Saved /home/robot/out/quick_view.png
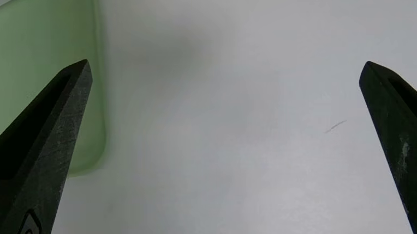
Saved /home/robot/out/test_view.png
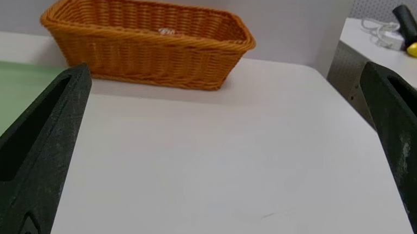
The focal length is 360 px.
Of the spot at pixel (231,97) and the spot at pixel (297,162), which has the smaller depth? The spot at pixel (297,162).
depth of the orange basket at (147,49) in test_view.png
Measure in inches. 18.0 in.
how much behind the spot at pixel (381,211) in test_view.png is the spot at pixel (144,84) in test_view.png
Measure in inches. 6.1 in.
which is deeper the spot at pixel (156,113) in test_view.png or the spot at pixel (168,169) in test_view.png The spot at pixel (156,113) in test_view.png.
